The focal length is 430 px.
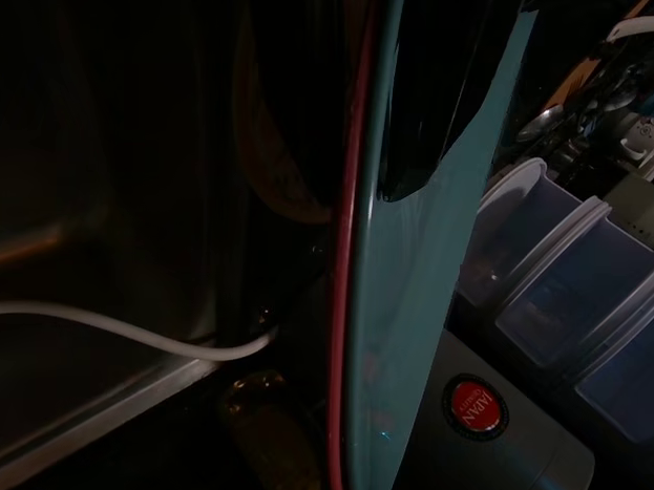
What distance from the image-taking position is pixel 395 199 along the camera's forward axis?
7.9 centimetres

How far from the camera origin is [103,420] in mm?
290

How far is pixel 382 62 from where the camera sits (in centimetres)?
6.7

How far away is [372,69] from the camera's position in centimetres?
6.8

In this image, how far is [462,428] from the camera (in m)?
0.259

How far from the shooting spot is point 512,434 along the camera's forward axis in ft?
0.859

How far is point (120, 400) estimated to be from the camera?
0.297m

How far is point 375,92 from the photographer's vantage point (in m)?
0.070

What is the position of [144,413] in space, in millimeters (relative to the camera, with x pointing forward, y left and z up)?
(309, 132, -122)

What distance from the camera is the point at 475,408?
266 mm
